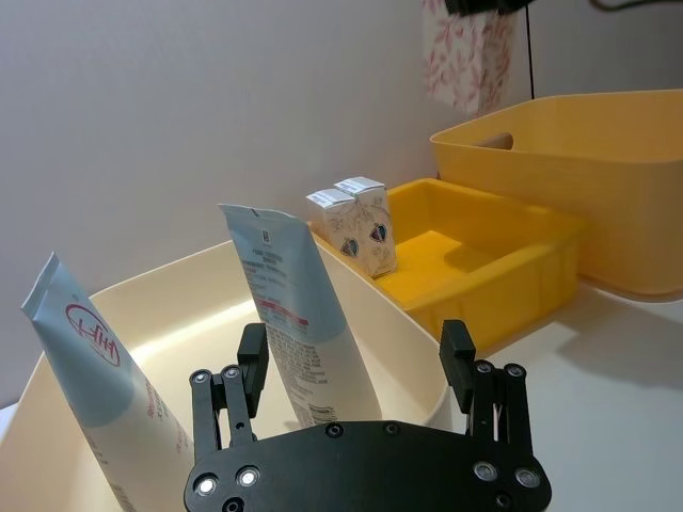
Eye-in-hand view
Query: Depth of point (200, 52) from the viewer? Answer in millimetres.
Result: 402 millimetres.
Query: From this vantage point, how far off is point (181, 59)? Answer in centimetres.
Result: 39.7 centimetres.
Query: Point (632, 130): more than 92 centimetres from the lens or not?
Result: No.
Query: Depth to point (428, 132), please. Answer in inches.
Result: 20.6 inches.
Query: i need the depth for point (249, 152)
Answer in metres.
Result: 0.448 metres.
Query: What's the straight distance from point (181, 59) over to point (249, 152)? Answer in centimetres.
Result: 10.6 centimetres.
